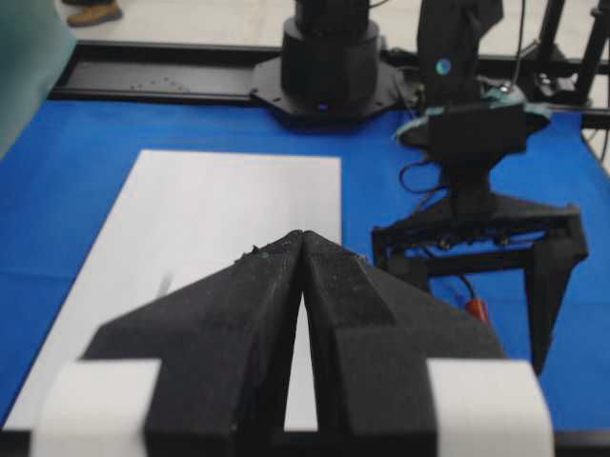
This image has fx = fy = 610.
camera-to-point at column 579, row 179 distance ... 62 centimetres
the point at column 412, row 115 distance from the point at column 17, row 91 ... 44 centimetres
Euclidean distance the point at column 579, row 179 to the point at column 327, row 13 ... 32 centimetres
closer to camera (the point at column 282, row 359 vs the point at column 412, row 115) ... the point at column 282, row 359
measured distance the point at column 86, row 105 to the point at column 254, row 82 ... 20 centimetres
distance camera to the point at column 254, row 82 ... 73 centimetres
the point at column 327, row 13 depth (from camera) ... 66 centimetres
